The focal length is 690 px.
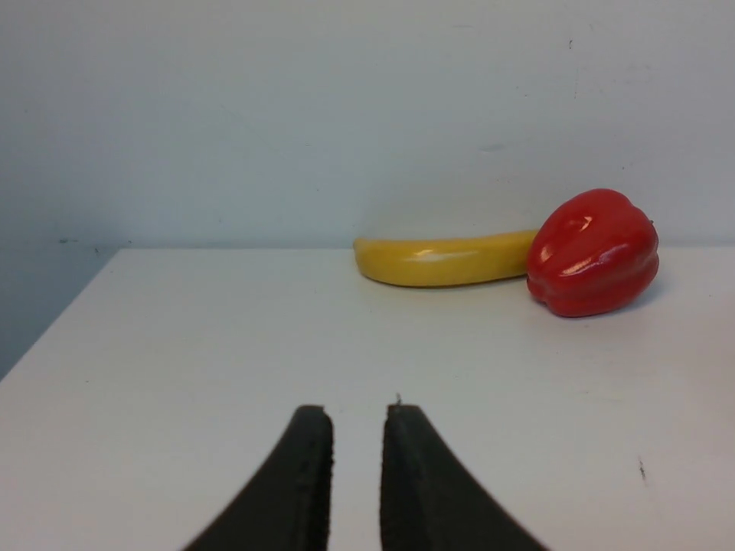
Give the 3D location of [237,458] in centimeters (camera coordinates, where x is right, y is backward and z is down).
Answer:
(-7.2, -37.9, 10.2)

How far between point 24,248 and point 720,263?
1.993ft

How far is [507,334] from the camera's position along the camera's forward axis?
476mm

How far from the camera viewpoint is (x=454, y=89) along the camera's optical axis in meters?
0.536

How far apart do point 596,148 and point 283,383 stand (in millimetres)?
305

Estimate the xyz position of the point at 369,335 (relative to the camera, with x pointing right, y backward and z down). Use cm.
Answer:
(0.1, -48.2, 4.2)

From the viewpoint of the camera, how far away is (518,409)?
406 millimetres

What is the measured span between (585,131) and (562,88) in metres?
0.039

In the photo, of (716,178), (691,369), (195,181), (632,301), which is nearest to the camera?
(691,369)

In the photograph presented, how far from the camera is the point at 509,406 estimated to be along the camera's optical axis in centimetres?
40.9

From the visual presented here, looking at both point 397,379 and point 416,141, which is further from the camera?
point 416,141

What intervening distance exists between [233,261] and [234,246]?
0.031m

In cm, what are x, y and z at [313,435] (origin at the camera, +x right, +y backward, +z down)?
(-0.8, -10.0, 2.3)

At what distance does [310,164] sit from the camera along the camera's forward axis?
0.578 m

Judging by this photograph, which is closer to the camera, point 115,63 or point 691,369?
point 691,369

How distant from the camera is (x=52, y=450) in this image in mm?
392

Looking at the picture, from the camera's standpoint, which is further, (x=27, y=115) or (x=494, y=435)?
(x=27, y=115)

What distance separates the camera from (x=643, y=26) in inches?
19.69

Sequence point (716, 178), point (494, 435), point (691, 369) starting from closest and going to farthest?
point (494, 435) < point (691, 369) < point (716, 178)

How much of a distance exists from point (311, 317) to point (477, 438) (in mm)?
169

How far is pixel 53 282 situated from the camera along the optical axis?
665 millimetres

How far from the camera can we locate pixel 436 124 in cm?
55.0

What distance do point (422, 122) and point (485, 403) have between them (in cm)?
24.3
